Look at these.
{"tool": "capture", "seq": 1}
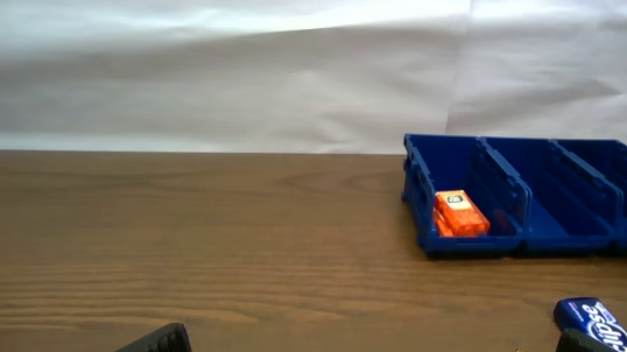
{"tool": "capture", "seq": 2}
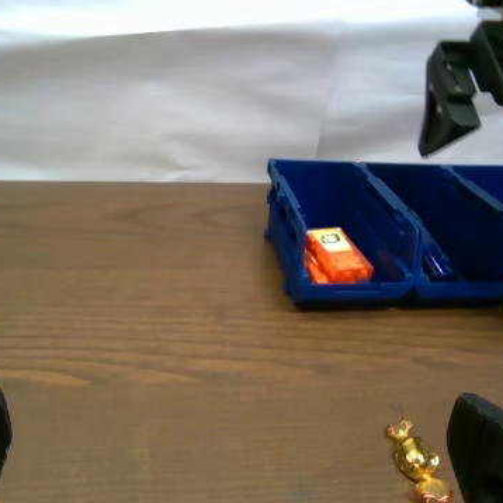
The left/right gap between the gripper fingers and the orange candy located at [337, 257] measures eight centimetres to the right.
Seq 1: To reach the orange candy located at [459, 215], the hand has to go right.
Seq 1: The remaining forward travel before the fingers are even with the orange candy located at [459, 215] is twenty-eight centimetres.
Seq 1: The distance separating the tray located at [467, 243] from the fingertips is thirty centimetres.
